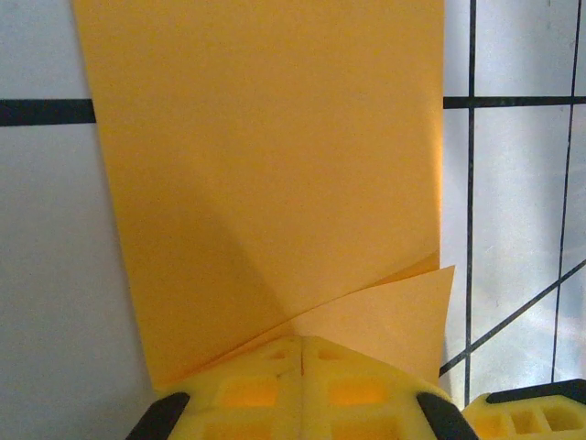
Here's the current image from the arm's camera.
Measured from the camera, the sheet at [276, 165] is 3.3 inches away.
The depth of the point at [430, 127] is 4.6 inches.
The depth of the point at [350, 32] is 3.6 inches.
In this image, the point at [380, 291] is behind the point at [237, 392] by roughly 1.5 inches.
